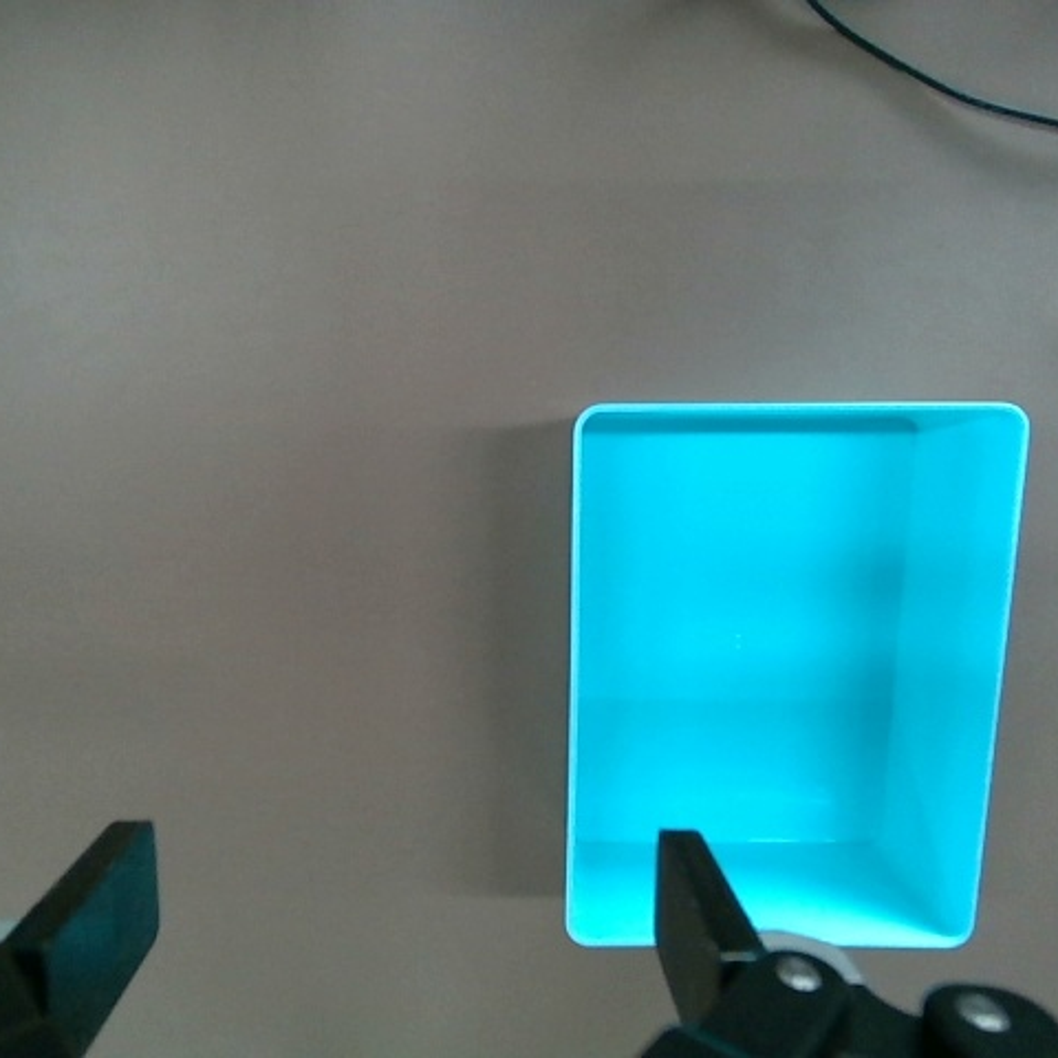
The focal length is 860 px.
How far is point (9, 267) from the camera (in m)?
0.55
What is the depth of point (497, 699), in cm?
58.8
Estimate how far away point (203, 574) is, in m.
0.58
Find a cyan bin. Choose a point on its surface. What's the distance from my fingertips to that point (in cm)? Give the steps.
Where the fingertips would meet: at (414, 842), depth ≈ 16.4 cm
Cyan bin: at (796, 567), depth ≈ 56.7 cm
Ahead = object depth - fingertip depth = 56.7 - 16.4 = 40.3 cm
Right of the fingertips ≈ 22.8 cm
Down from the fingertips ≈ -3.6 cm
Total distance = √(ahead² + right² + down²) = √(40.3² + 22.8² + (-3.6)²) = 46.4 cm
